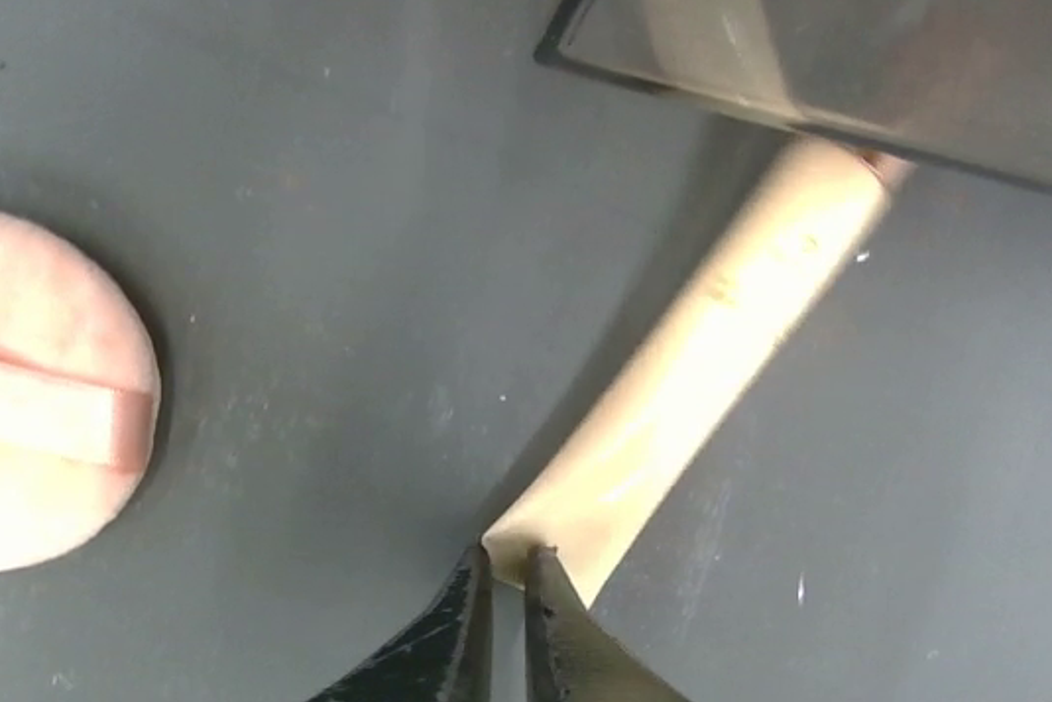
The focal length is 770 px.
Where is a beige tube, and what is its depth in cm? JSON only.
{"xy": [820, 197], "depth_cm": 14.8}
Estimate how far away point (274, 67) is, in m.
0.14
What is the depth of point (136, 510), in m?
0.14
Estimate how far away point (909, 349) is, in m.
0.17
